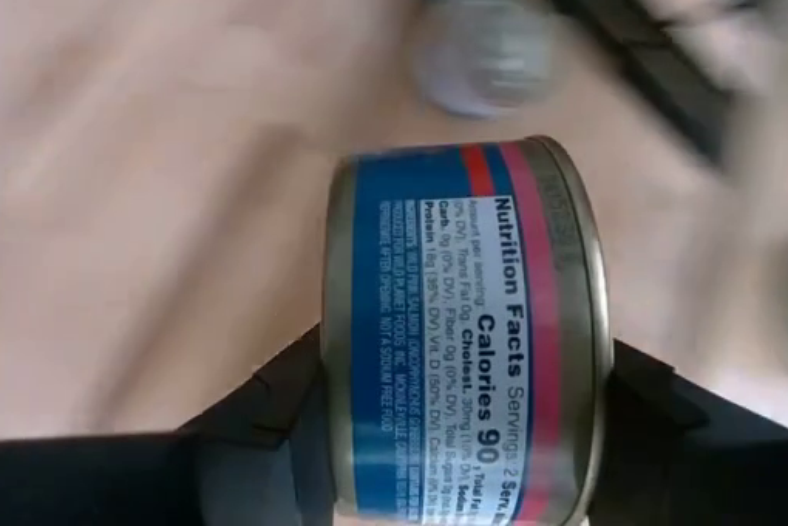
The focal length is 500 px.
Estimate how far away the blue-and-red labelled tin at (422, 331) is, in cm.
7.4
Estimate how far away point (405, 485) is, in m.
0.075
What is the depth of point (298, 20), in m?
0.306
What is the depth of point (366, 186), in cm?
8.4
